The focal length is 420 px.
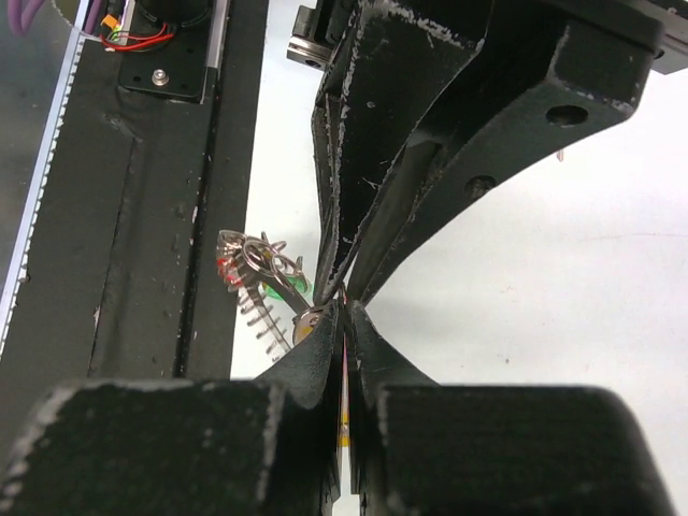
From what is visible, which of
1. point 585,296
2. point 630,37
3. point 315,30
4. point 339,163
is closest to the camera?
point 630,37

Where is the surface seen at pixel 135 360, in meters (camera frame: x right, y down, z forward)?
(-0.164, 0.077, 0.322)

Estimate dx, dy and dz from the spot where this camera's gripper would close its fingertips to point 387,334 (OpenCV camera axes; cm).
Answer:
(3.5, 4.9, 22.3)

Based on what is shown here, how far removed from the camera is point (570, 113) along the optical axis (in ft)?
0.284

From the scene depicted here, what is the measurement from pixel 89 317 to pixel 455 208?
1.023 ft

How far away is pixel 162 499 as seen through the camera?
29 mm

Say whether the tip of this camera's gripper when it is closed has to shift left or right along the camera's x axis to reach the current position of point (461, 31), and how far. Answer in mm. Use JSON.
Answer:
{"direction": "right", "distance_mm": 21}

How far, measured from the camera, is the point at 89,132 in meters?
0.360

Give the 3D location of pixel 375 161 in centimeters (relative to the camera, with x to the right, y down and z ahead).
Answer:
(0.7, -2.6, 11.0)

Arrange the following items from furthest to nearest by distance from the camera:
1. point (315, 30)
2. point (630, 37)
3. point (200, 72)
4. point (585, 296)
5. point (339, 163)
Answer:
point (585, 296) > point (200, 72) > point (315, 30) > point (339, 163) > point (630, 37)

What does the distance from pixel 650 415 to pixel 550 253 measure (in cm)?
18.4

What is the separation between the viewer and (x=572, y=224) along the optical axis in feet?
1.476

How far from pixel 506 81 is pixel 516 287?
0.357 m

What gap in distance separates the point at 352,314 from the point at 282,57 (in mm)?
385

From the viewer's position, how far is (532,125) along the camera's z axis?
3.53 inches

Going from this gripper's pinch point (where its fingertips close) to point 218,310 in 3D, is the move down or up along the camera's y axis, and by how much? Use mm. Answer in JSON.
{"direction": "down", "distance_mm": 25}

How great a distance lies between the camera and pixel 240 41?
1.398 ft

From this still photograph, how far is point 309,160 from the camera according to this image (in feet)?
1.329

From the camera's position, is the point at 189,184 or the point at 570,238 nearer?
the point at 189,184

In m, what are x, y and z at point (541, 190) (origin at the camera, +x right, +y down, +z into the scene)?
(0.208, -0.076, 0.452)

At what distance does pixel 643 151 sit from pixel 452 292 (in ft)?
1.066

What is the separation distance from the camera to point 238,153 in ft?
1.291

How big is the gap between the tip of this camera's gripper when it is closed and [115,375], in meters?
0.252

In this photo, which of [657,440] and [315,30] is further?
[657,440]

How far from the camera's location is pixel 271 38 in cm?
43.4

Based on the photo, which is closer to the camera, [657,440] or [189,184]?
[189,184]

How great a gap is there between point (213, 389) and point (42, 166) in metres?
0.405
